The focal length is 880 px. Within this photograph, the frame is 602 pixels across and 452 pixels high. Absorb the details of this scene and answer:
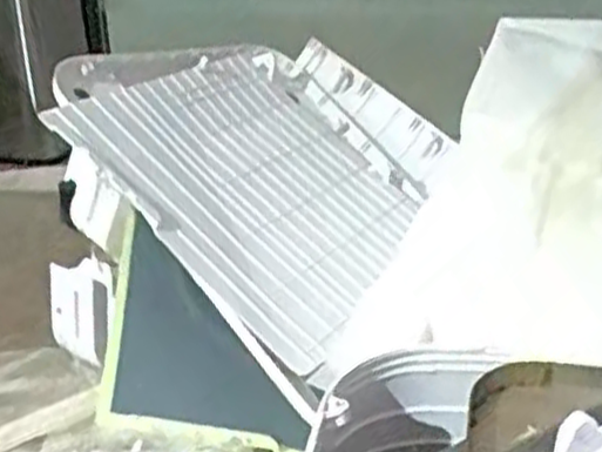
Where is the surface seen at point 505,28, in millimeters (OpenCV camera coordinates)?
(232, -225, 1013)

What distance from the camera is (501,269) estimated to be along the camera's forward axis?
2.689 ft

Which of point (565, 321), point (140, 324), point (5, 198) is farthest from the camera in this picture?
point (5, 198)

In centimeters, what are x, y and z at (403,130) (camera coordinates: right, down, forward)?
(14.4, -13.5, 125.6)

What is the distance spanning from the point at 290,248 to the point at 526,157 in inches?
11.26

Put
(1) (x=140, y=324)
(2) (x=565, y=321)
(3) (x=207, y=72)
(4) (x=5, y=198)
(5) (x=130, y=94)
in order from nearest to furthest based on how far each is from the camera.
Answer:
(2) (x=565, y=321) → (1) (x=140, y=324) → (5) (x=130, y=94) → (3) (x=207, y=72) → (4) (x=5, y=198)

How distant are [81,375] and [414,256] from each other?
2.511ft

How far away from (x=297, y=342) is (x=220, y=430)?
115 mm

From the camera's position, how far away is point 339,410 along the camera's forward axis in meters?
0.471

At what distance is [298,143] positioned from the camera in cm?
113.0

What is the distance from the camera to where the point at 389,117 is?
126.4 cm

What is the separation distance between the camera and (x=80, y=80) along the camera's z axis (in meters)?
1.021

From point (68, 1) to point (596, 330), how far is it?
2120 millimetres

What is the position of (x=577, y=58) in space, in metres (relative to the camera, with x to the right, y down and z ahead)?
(0.309, -0.187, 0.996)

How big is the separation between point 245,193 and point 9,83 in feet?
5.336

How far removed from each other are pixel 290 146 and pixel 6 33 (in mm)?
1652

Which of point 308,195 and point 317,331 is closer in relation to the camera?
point 317,331

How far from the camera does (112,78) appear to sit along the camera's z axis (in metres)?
1.043

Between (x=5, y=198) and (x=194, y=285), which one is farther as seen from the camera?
(x=5, y=198)

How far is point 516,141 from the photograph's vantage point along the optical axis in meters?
0.887

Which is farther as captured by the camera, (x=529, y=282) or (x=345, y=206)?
(x=345, y=206)

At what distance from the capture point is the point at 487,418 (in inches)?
18.23

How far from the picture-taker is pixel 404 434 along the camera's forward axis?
0.540 m
